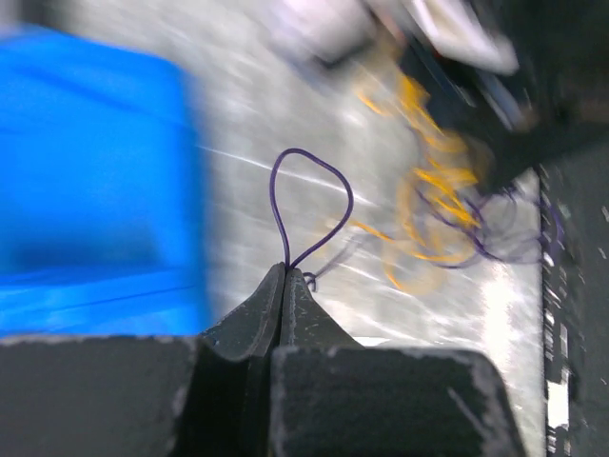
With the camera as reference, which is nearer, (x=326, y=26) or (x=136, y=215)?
(x=326, y=26)

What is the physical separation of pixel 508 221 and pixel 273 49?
0.692ft

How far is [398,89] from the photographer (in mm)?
261

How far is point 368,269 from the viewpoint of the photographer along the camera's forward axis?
10.67 inches

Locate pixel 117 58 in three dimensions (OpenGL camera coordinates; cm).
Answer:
(-11.3, 10.5, -22.4)

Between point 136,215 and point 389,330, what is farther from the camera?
point 136,215

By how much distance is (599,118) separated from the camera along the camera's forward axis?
14.3 cm

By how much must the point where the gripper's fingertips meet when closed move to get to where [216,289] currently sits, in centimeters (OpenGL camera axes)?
(-6.5, -3.1, -15.5)

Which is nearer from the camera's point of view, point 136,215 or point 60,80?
point 60,80

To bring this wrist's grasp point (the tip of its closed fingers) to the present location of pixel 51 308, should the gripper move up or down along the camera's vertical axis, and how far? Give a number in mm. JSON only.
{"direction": "down", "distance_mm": 26}

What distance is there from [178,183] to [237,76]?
10.4 cm

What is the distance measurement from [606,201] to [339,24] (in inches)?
8.53

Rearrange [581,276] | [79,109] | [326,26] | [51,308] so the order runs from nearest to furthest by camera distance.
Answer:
[326,26]
[51,308]
[581,276]
[79,109]

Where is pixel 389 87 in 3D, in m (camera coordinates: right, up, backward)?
(0.061, 0.102, -0.262)

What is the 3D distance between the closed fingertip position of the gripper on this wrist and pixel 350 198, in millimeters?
136

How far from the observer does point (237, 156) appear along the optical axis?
295 mm

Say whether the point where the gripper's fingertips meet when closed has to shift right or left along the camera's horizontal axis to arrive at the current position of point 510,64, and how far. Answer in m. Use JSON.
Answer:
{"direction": "right", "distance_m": 0.074}

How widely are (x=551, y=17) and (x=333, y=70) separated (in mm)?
73

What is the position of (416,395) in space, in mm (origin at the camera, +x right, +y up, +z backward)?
(10, -14, -32)

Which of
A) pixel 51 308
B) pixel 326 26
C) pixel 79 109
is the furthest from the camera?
pixel 79 109

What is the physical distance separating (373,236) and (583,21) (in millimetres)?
171

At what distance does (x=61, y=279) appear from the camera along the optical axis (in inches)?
9.46

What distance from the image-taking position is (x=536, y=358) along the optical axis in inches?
9.61

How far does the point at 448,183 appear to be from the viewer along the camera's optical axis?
25.4 centimetres

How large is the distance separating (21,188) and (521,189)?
1.402 feet

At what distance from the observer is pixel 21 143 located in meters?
0.349

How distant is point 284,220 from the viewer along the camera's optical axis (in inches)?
11.30
